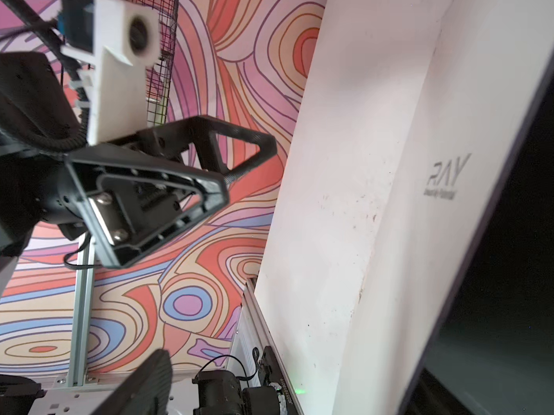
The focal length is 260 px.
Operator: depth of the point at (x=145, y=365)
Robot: 3.2 in
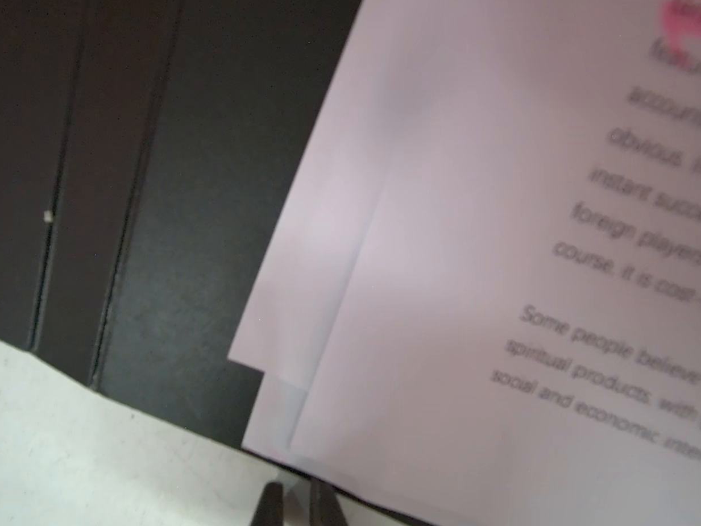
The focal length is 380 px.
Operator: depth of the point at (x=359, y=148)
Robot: 3.1 in
